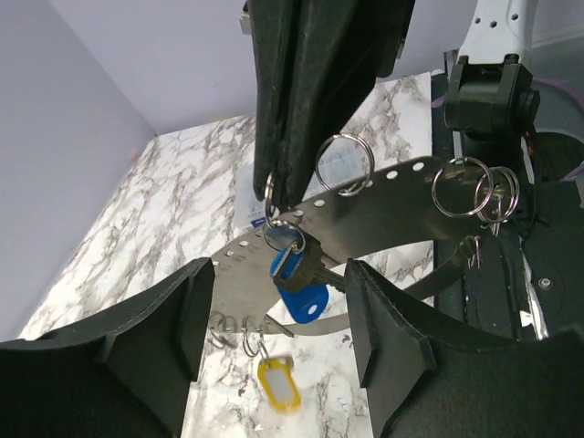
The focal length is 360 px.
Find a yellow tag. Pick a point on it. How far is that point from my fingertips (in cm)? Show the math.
Where the fingertips would meet: pixel (278, 268), depth: about 14.9 cm
Yellow tag: pixel (280, 401), depth: about 38.5 cm
Ahead = object depth - fingertip depth = 38.5 - 14.9 = 23.6 cm
Right of the fingertips: about -0.9 cm
Down from the fingertips: about 17.3 cm
Distance = sqrt(ahead^2 + right^2 + down^2) = sqrt(23.6^2 + (-0.9)^2 + 17.3^2) = 29.3 cm
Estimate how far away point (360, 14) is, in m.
0.133
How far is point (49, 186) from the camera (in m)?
0.723
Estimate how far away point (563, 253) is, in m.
0.368
